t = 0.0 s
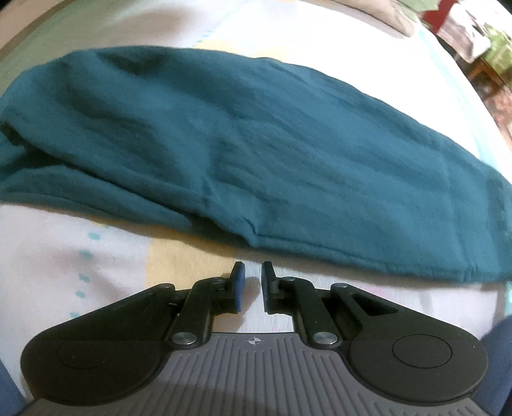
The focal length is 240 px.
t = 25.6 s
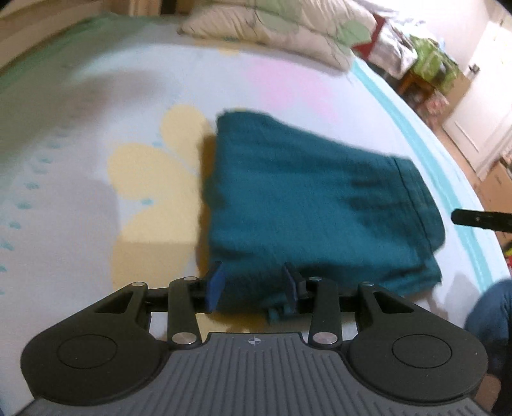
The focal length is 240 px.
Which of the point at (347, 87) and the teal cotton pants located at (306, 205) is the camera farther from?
The point at (347, 87)
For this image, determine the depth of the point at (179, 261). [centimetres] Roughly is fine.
19 cm
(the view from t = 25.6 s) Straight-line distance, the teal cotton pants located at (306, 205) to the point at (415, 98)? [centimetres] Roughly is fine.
229 cm
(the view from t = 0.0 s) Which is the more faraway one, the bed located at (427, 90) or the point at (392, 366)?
The bed located at (427, 90)
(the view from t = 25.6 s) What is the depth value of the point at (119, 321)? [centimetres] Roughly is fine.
6 cm
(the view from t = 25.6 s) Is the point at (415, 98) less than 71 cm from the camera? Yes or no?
No
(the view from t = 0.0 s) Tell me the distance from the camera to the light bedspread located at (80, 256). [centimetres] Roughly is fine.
16 cm
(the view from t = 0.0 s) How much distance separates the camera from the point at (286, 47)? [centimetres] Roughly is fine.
31 cm
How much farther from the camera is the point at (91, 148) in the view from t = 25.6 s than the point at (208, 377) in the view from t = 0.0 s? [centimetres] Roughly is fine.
19 cm
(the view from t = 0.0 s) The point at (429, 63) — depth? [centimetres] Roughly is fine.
44 cm
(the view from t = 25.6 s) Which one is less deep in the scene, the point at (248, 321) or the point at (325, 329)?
The point at (325, 329)
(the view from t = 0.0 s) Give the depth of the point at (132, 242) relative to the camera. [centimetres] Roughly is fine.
18 cm
